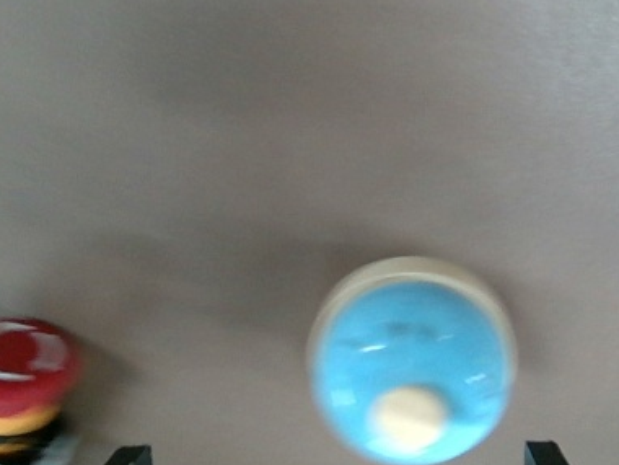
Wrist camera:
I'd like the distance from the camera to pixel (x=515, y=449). 213 mm
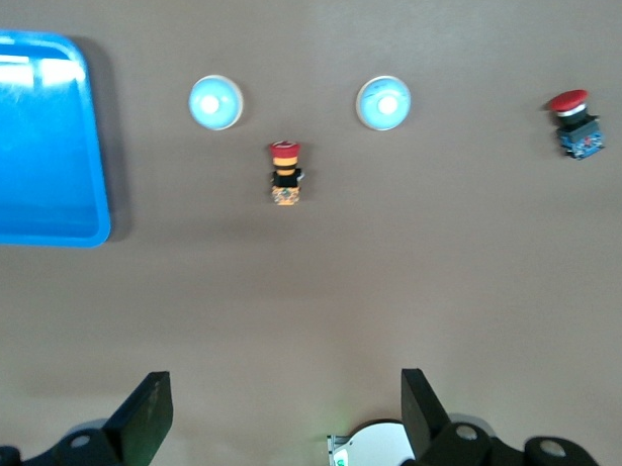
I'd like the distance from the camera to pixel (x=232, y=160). 516 mm
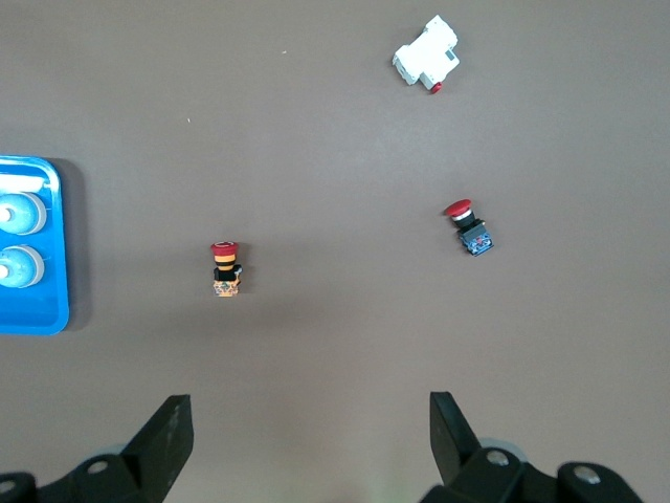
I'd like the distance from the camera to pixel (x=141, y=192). 599 mm
